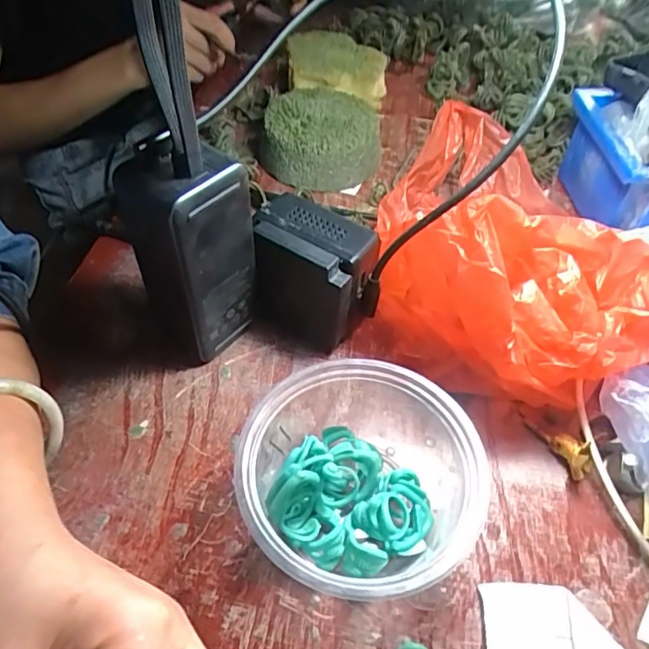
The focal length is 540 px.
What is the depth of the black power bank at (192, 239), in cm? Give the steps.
Opposite edges: (163, 157), (210, 361)
Real size ≈ 12.4 cm
Size in the image = √((210 - 163)² + (361 - 157)²) = 209 px
Depth = focal length × real size / size in the image = 540 × 12.4 / 209 = 32.0 cm
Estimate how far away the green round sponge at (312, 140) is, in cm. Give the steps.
Opposite edges: (259, 142), (380, 142)
Real size ≈ 10.7 cm
Size in the image = 380 - 259 = 121 px
Depth = focal length × real size / size in the image = 540 × 10.7 / 121 = 47.8 cm
